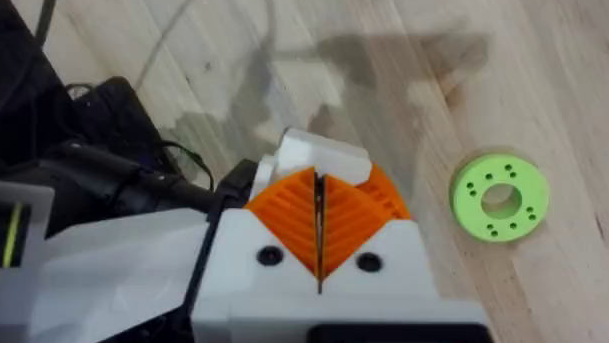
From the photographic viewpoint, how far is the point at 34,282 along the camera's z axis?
5.25 inches

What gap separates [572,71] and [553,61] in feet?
0.066

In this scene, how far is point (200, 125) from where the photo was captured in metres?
0.398

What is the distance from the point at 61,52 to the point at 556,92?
0.508 metres

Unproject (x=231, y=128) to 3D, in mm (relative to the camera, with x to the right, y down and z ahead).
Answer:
(-78, -46, 393)

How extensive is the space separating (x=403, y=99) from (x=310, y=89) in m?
0.093

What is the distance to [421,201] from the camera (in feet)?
1.267

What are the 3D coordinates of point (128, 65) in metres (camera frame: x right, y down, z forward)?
(-0.188, -0.114, 0.391)

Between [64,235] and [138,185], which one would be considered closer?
[64,235]

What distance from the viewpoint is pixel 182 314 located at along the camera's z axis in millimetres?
210

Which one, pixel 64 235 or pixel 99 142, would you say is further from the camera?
pixel 99 142

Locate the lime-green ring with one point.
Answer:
[499,196]

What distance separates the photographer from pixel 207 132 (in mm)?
399

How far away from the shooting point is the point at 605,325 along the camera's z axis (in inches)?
15.60

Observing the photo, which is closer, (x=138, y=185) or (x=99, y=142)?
(x=138, y=185)

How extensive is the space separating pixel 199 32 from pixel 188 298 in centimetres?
27.0

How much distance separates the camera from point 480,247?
0.391 meters

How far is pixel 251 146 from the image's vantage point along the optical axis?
39.6 centimetres
